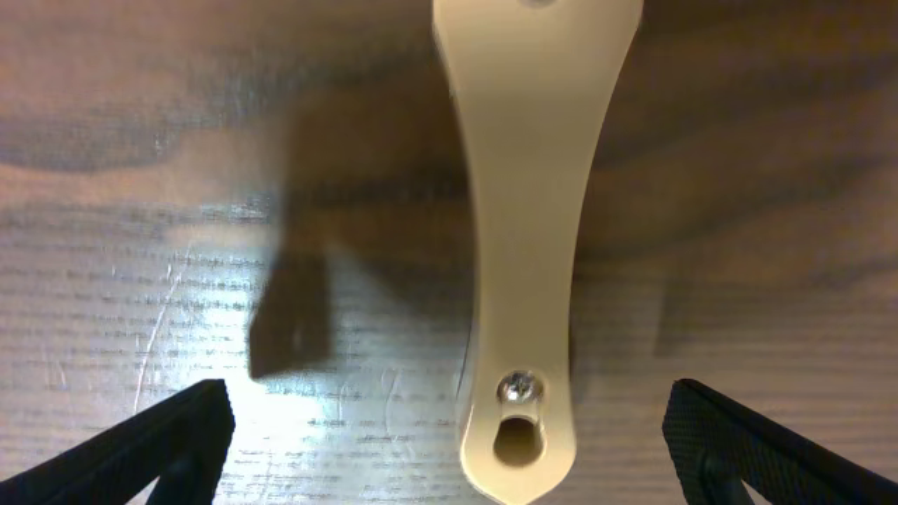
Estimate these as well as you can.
Gripper needs to go left or right to reach the cream handle at pixel column 531, row 51?
Right
Looking down the gripper's axis, how far ahead of the tips is the cream handle at pixel column 531, row 51? (Unit: millimeters)
9 mm
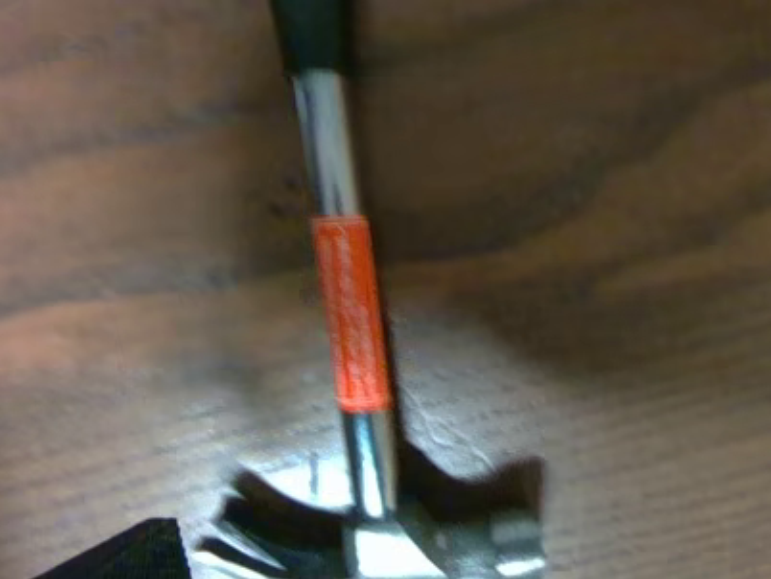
Gripper needs to go left or right to reach the hammer at pixel column 378, row 556?
Left
Looking down the gripper's axis, how far ahead of the tips is the hammer at pixel column 378, row 556? (Unit: millimeters)
20 mm
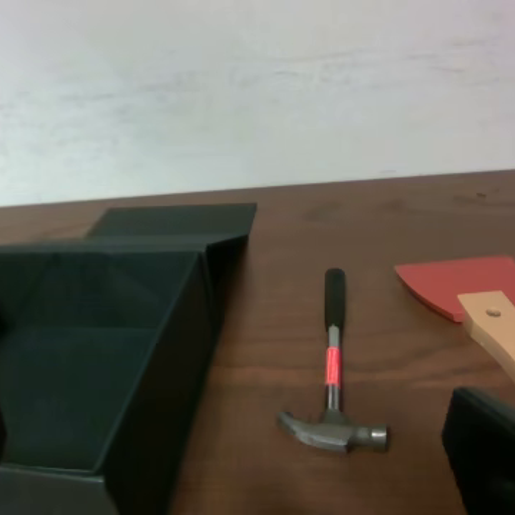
Gripper needs to go left or right to reach the hammer at pixel column 334, row 435?
Right
Looking down the gripper's axis, how far ahead of the tips is the cream handle at pixel column 497, row 328? (Unit: millimeters)
196 mm
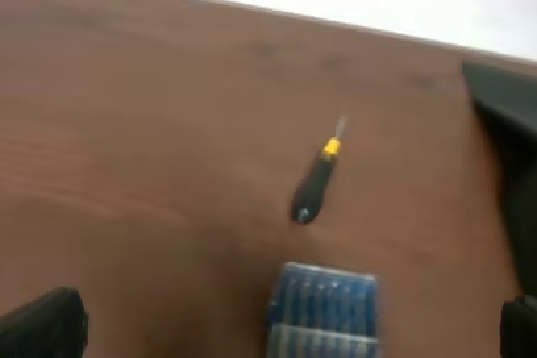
Gripper needs to go left or right to reach the screwdriver at pixel column 309, row 194?
Right
Looking down the gripper's axis, how far ahead of the tips is the screwdriver at pixel column 309, row 194? (Unit: millimeters)
227 mm
